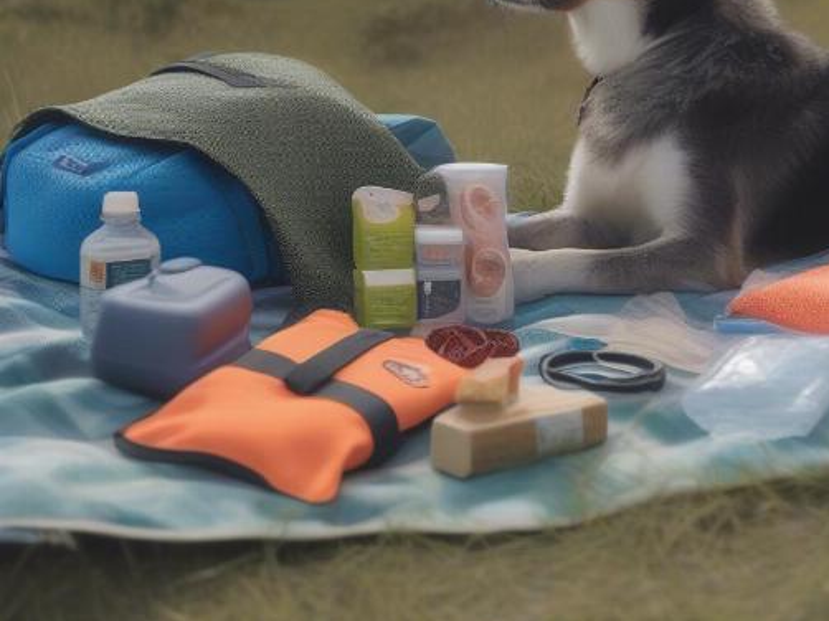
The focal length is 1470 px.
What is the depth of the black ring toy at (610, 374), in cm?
361.3
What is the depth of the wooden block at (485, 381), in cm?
311.1
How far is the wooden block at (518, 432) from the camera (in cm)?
313.1
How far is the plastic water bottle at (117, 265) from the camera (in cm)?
384.3
